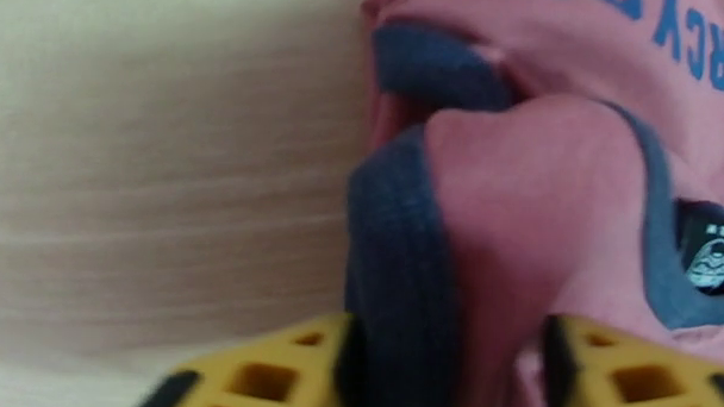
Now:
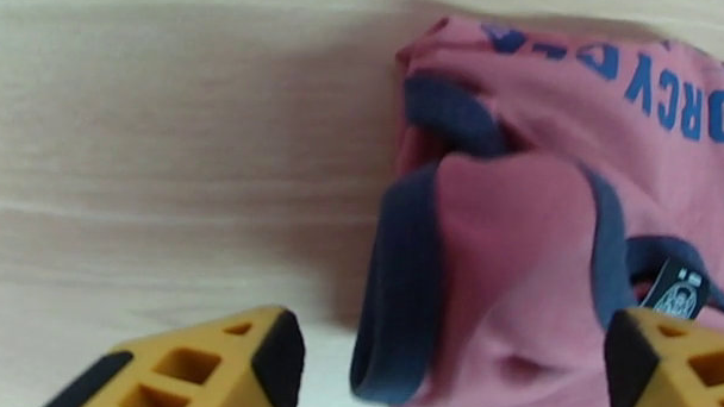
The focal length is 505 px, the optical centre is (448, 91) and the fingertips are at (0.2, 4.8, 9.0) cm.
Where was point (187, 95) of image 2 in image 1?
[108, 79]
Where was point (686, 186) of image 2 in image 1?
[718, 145]
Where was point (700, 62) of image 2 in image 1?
[723, 0]
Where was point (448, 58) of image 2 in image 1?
[430, 0]
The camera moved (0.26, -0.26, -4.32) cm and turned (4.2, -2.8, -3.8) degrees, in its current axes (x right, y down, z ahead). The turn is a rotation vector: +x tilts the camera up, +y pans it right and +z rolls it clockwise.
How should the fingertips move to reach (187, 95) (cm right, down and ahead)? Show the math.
In image 1: (108, 79)
Lens distortion: too large to triangulate
Depth by eye ≈ 17.7 cm
Right of the camera ≈ -10.2 cm
Down from the camera ≈ 0.2 cm
From the fingertips = (right, down, depth) - fingertips = (-10.2, 0.2, 17.7) - (0.2, 4.8, 9.0) = (-10.4, -4.6, 8.7) cm
Would the fingertips close on that exact spot? no
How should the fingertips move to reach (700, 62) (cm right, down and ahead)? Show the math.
In image 1: (723, 0)
Lens distortion: too large to triangulate
Depth by eye ≈ 22.8 cm
Right of the camera ≈ 12.7 cm
Down from the camera ≈ -1.4 cm
From the fingertips = (right, down, depth) - fingertips = (12.7, -1.4, 22.8) - (0.2, 4.8, 9.0) = (12.5, -6.2, 13.8) cm
Would the fingertips close on that exact spot? no
